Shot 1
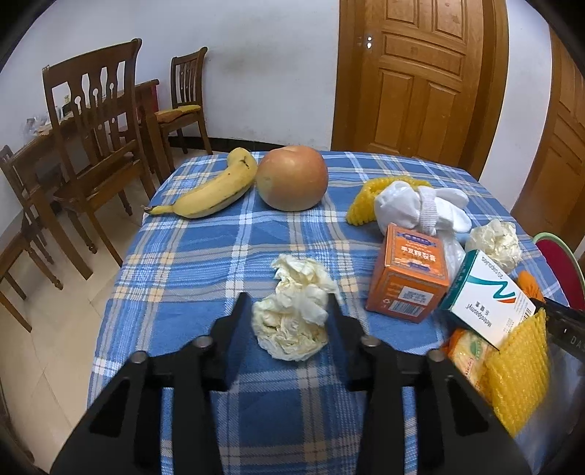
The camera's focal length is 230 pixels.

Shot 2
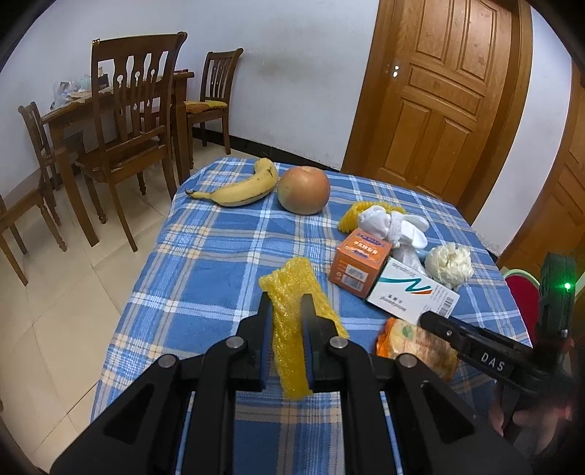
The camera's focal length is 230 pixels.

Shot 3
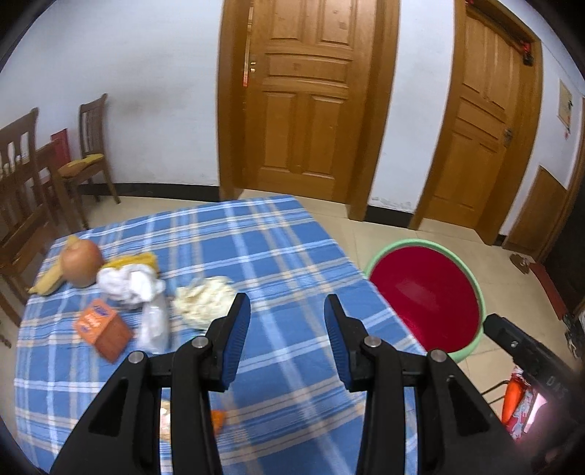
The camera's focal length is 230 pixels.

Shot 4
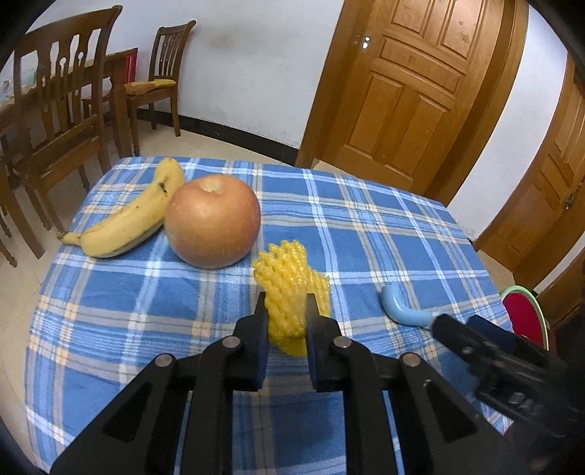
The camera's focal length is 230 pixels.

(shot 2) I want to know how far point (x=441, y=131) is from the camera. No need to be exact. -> Roughly 110 cm
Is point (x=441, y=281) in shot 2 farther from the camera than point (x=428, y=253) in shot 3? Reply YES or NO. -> NO
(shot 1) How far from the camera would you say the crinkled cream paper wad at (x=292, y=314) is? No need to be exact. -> Roughly 11 cm
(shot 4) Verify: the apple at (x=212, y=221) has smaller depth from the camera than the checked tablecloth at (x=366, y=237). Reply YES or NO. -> YES
